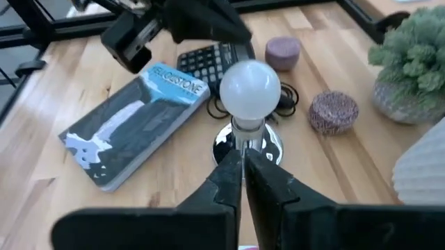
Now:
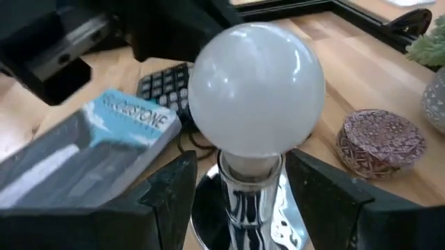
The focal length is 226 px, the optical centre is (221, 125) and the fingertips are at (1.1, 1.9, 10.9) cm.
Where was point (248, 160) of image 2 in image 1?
[246, 121]
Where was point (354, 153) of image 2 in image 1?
[315, 117]
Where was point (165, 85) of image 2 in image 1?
[197, 62]
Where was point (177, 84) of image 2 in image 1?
[207, 62]
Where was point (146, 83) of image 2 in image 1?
[183, 60]
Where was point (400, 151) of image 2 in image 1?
[340, 117]
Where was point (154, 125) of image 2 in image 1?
[193, 91]
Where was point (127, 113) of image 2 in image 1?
[173, 82]
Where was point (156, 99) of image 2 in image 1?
[192, 72]
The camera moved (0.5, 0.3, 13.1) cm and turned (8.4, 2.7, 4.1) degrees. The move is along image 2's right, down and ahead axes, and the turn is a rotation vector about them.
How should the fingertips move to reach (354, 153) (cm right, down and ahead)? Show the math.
Same point in image 1: (315, 117)
Lens distortion: small
With the camera's turn undone = (315, 117) rotated by (-8.4, -2.7, -4.1) degrees = (303, 144)
Shift in x = 303 - 354 = -51 px
Pixels from centre = 303 - 221 = 82 px
Depth = (focal length * move right - pixels from centre * move ahead) / shift = (226 * 0.5 - 82 * 13.1) / (-51) = (113 - 1074.2) / (-51) = -961.2 / (-51) = 18.8 cm
Right of the camera ≈ 11.2 cm
Down from the camera ≈ 2.4 cm
From the fingertips = (right, down, depth) - fingertips = (11.2, 2.4, 18.8) - (1.1, 1.9, 10.9) = (10.1, 0.5, 7.9) cm
Between the fingers? no
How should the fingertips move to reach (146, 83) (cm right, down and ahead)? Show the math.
Same point in image 1: (183, 60)
Lens distortion: small
With the camera's turn undone = (183, 60) rotated by (-8.4, -2.7, -4.1) degrees = (170, 97)
Shift in x = 170 - 146 = 24 px
Pixels from centre = 170 - 221 = -51 px
Depth = (focal length * move right - pixels from centre * move ahead) / shift = (226 * 0.5 - (-51) * 13.1) / 24 = (113 - (-668.1)) / 24 = 781.1 / 24 = 32.5 cm
Right of the camera = (x - centre x) * depth / focal length = (146 - 221) * 32.5 / 226 = -10.8 cm
Down from the camera = (y - centre y) * depth / focal length = (83 - 125) * 32.5 / 226 = -6.0 cm
From the fingertips = (right, down, depth) - fingertips = (-10.8, -6.0, 32.5) - (1.1, 1.9, 10.9) = (-11.9, -7.9, 21.6) cm
Between the fingers? no
